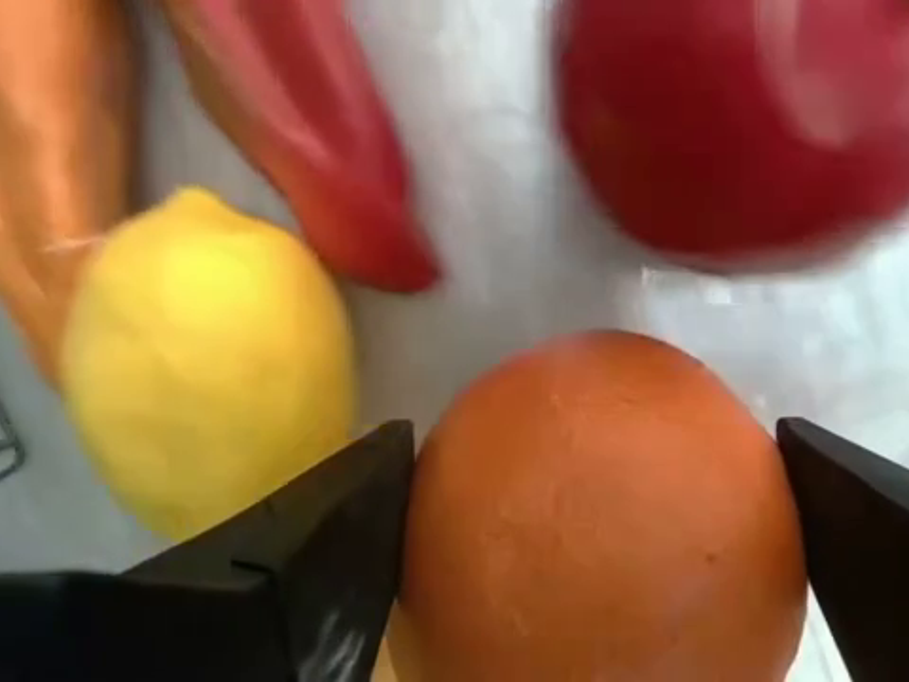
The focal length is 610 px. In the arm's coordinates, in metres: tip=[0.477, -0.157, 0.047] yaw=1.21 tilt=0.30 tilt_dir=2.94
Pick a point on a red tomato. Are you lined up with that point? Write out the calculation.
Red tomato: pixel (769, 114)
Going straight down, the gripper lands at: (595, 447)
Error right in the image ≈ 0.022 m
Error up in the image ≈ 0.052 m
Image right, in the arm's axes = (cos(yaw), sin(yaw)) = (cos(1.21), sin(1.21)) = (0.353, 0.936)
Image up, in the arm's axes = (-sin(yaw), cos(yaw)) = (-0.936, 0.353)
Move = error right × image right + error up × image up = 0.022 × (0.353, 0.936) + 0.052 × (-0.936, 0.353) = (-0.041, 0.039) m
New position = tip + move = (0.477, -0.157) + (-0.041, 0.039) = (0.436, -0.118) m
Distance to move = √((-0.041)² + 0.039²) = 0.057 m
Lined up (within 0.02 m)? 0.057 ≥ 0.02, so no
